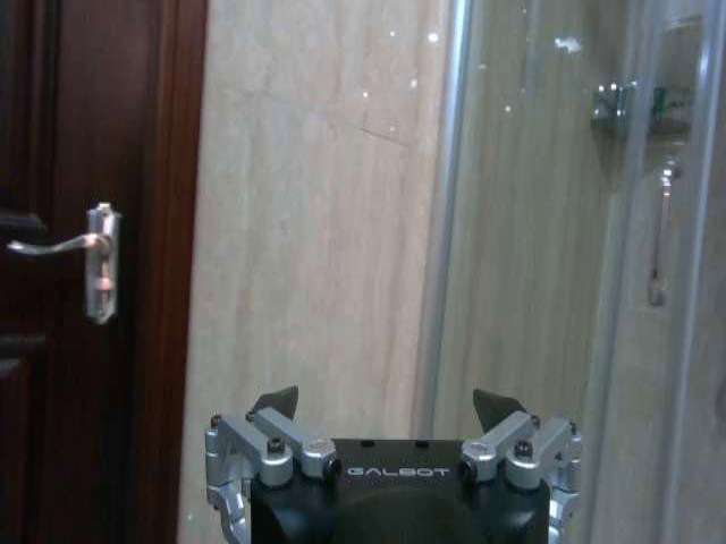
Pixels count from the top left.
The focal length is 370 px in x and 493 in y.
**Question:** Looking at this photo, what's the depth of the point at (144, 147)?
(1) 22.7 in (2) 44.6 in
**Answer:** 1

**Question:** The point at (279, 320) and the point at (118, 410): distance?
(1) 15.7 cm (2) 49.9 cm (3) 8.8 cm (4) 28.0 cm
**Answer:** 4

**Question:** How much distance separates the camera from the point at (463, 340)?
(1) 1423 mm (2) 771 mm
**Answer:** 2

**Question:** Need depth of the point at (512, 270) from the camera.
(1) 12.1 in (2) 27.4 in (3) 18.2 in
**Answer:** 2

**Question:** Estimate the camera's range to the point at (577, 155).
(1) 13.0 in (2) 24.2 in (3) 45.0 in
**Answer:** 2

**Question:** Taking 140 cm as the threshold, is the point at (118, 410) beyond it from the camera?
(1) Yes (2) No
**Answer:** 2

